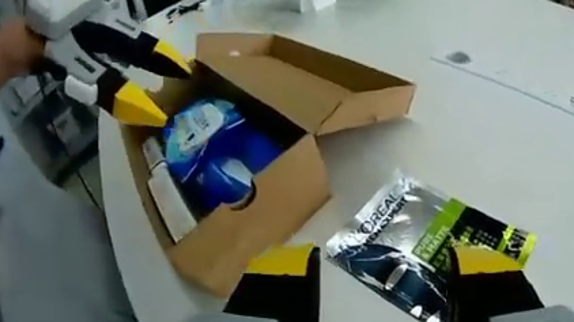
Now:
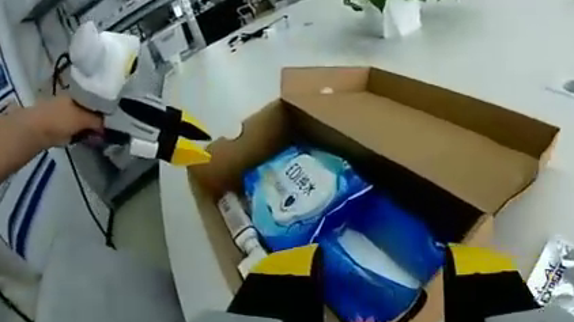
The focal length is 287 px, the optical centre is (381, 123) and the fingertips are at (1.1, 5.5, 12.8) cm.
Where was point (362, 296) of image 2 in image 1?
[227, 199]
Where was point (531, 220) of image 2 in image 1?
[379, 158]
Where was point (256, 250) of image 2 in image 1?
[163, 174]
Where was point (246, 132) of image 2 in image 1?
[166, 86]
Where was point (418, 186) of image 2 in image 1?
[279, 122]
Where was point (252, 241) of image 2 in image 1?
[162, 169]
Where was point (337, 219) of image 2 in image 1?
[218, 144]
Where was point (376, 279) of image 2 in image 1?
[234, 183]
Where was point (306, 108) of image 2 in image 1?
[213, 66]
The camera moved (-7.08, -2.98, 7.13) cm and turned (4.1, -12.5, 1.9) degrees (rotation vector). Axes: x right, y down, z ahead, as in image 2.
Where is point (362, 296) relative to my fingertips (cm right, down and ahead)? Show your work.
Same point in image 1: (227, 199)
Lens distortion: too large to triangulate
Estimated depth ≈ 17.0 cm
Right of the camera ≈ -1.3 cm
Down from the camera ≈ 11.9 cm
From the fingertips = (right, down, depth) - fingertips = (-1.3, 11.9, 17.0) - (1.1, 5.5, 12.8) = (-2.4, 6.4, 4.2) cm
Is that point where the fingertips would close? no
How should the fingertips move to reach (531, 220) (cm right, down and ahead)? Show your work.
Same point in image 1: (379, 158)
Lens distortion: too large to triangulate
Estimated depth ≈ 23.3 cm
Right of the camera ≈ 14.1 cm
Down from the camera ≈ 9.2 cm
From the fingertips = (right, down, depth) - fingertips = (14.1, 9.2, 23.3) - (1.1, 5.5, 12.8) = (13.0, 3.7, 10.5) cm
Is that point where the fingertips would close? no
